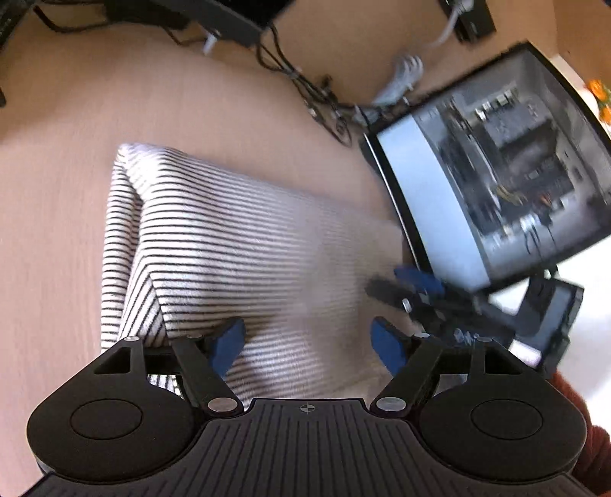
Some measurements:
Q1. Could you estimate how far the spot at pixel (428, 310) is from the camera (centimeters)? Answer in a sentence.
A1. From the lens, the spot at pixel (428, 310) is about 20.8 cm away.

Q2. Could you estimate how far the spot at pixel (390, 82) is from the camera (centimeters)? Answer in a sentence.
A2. From the lens, the spot at pixel (390, 82) is about 47.5 cm away.

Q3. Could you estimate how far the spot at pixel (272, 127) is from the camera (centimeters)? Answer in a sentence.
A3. From the lens, the spot at pixel (272, 127) is about 31.4 cm away.

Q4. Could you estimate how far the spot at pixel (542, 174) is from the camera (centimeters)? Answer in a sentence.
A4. From the lens, the spot at pixel (542, 174) is about 31.6 cm away.

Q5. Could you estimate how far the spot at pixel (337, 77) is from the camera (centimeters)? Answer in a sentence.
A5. From the lens, the spot at pixel (337, 77) is about 44.9 cm away.

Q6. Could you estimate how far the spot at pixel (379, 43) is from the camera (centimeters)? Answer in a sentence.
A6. From the lens, the spot at pixel (379, 43) is about 38.5 cm away.

